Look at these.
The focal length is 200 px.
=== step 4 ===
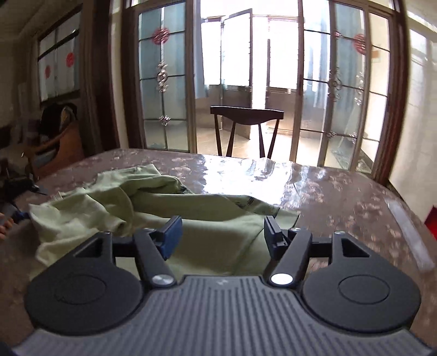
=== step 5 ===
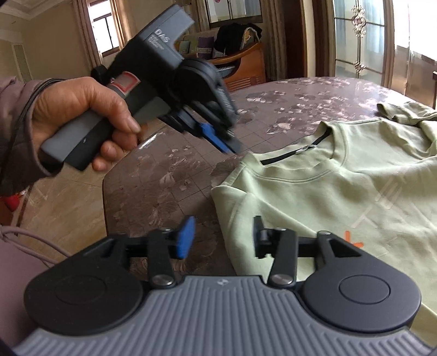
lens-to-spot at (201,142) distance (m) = 0.35
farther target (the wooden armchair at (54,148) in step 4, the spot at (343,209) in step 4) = wooden armchair at (54,148) in step 4
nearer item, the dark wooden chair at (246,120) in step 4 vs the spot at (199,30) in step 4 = dark wooden chair at (246,120) in step 4
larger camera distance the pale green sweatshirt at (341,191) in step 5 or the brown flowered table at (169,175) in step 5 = brown flowered table
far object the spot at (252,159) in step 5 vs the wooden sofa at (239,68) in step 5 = wooden sofa at (239,68) in step 5
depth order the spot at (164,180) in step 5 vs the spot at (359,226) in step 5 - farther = spot at (164,180) in step 5
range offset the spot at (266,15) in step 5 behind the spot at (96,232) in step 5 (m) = 0.93
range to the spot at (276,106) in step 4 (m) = 3.24
